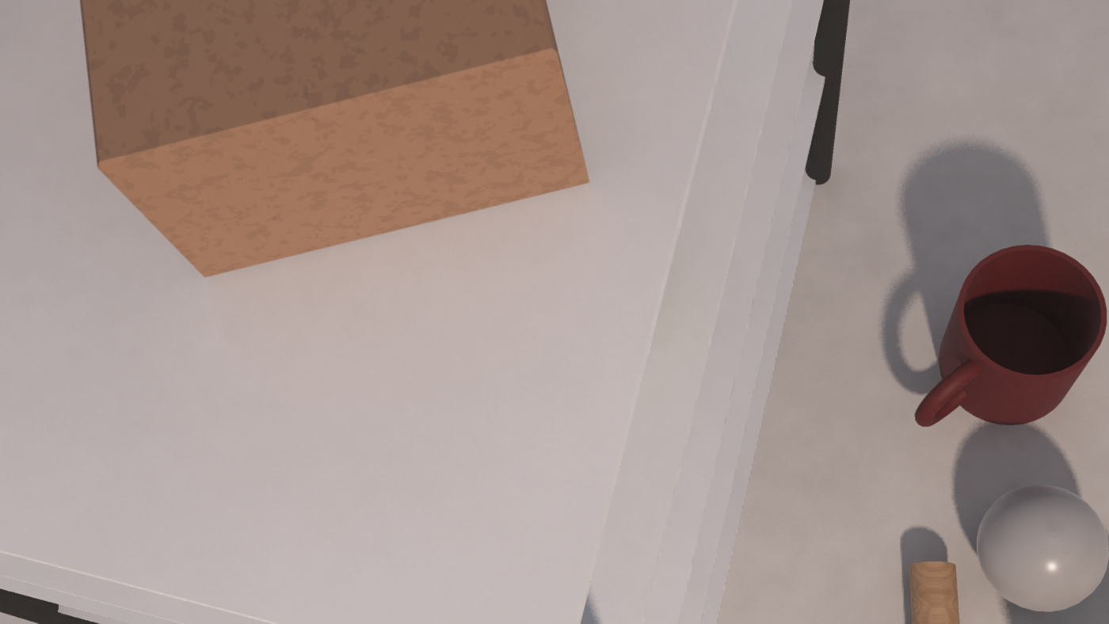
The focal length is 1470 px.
For the ball seen at [1042, 548] and the spot at [17, 100], how much farther from the camera is the first? In centimetres, please.

37.9

Kindly provide the distance between the spot at [1056, 577] and the ball seen at [1042, 548]. In centimetres, please.

1.6

The mug seen at [1019, 332] is how far from the camera? In centimetres, please.

85.2

Tell me the distance between the mug seen at [1019, 332] and the spot at [362, 336]. In centimetres, please.

60.3

Checking: how far is the spot at [810, 5] from my camera right now? In centimetres, please.

64.5

Depth estimate for the spot at [362, 336], please. In centimetres, please.

33.7

Give the depth of the spot at [166, 131] relative to the camera. In centimetres, please.

29.0

